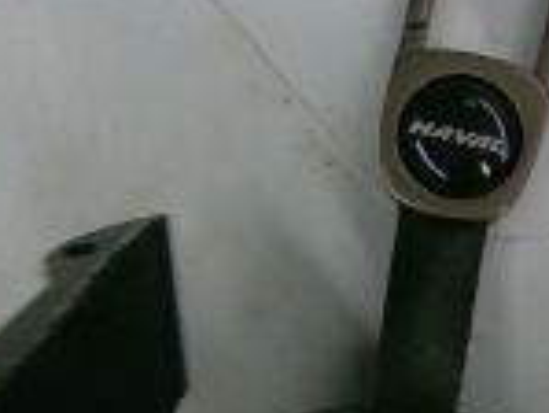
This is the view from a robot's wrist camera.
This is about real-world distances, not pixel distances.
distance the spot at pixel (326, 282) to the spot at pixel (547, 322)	3.0 centimeters.
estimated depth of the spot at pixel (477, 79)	9.6 centimeters.
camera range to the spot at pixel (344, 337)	10.8 centimeters.
